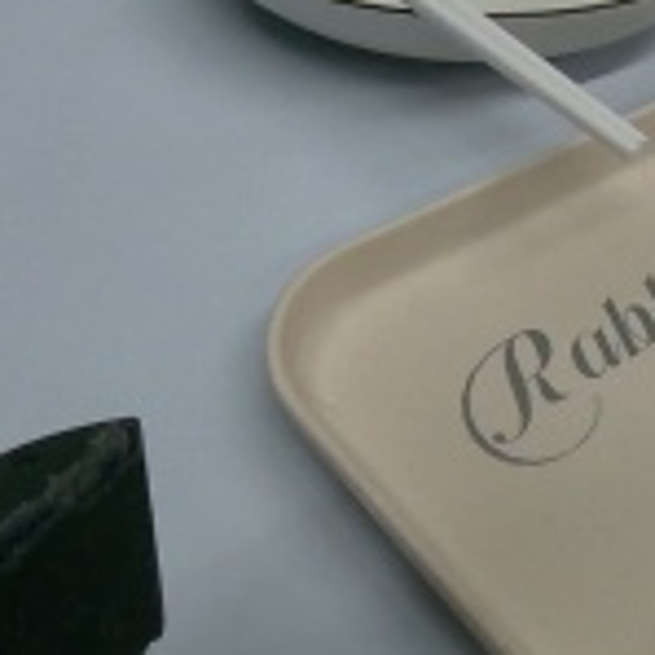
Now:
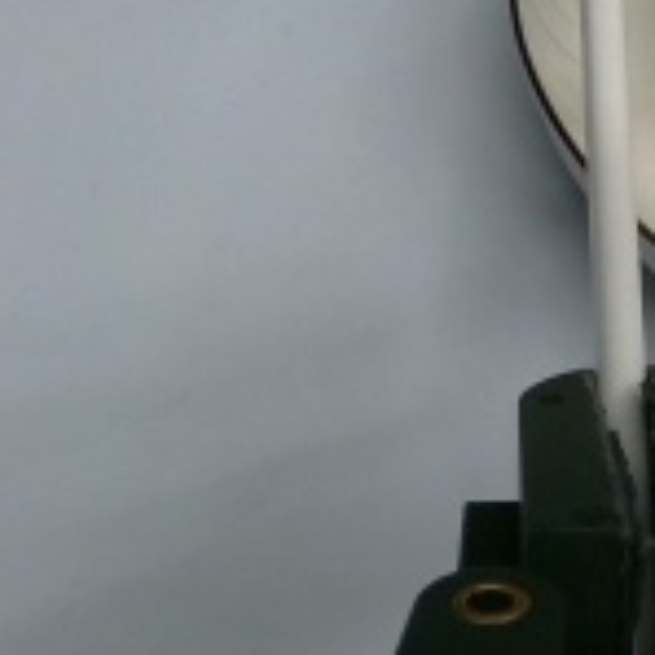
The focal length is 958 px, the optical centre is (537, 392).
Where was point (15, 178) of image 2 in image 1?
out of view
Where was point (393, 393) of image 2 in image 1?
[132, 123]
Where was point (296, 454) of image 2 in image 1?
[68, 157]
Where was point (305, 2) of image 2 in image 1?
out of view
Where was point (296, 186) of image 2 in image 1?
[59, 41]
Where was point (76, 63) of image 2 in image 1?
out of view
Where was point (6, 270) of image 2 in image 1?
out of view
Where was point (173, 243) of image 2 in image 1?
out of view
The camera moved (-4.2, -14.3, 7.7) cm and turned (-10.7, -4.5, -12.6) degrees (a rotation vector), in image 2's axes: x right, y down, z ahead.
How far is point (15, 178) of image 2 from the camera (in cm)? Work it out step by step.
Match in image 1: out of view, so can't triangulate
Depth ≈ 18.5 cm
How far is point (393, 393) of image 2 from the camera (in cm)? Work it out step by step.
Match in image 1: (132, 123)
Lens distortion: small
With the camera's turn undone = (132, 123) rotated by (10.7, 4.5, 12.6) degrees = (280, -152)
Shift in y = -152 − 393 = -545 px
Pixels from centre = -152 − 392 = -544 px
Depth = (focal length × move down − pixels from centre × move ahead) / shift = (958 × (-14.3) − (-544) × 7.7) / (-545) = (-13699.4 − (-4188.8)) / (-545) = -9510.6 / (-545) = 17.5 cm
